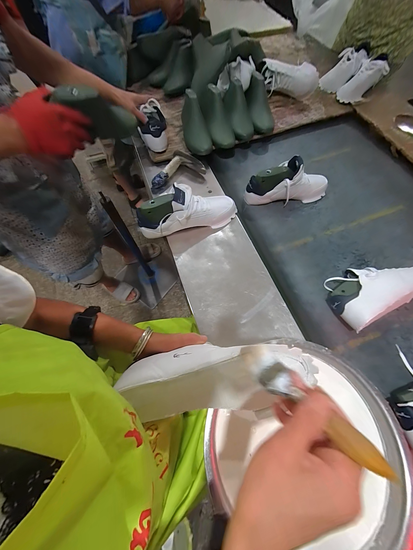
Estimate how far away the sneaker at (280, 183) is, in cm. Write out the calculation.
Edge pixels: (245, 190), (328, 182)
Physical span across the line of sight ≈ 28.0 cm
Apparent span = √((328 − 245)² + (190 − 182)²) = 83 px
Focal length ≈ 200 px
Distance from the camera = focal length × physical span / apparent span = 200 × 28.0 / 83 = 67.5 cm
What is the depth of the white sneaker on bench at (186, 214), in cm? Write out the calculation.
Edge pixels: (136, 218), (234, 202)
Physical span across the line of sight ≈ 29.3 cm
Apparent span = √((234 − 136)² + (218 − 202)²) = 99 px
Distance from the camera = focal length × physical span / apparent span = 200 × 29.3 / 99 = 59.2 cm
